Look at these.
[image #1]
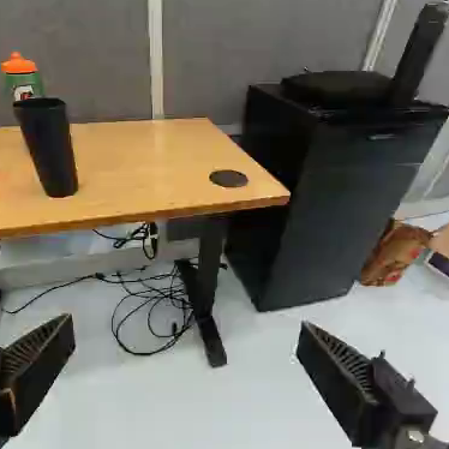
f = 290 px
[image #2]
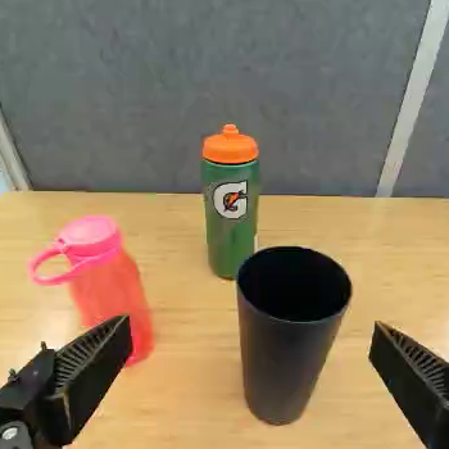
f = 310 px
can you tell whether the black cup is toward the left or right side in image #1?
left
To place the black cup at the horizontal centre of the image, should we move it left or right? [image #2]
left
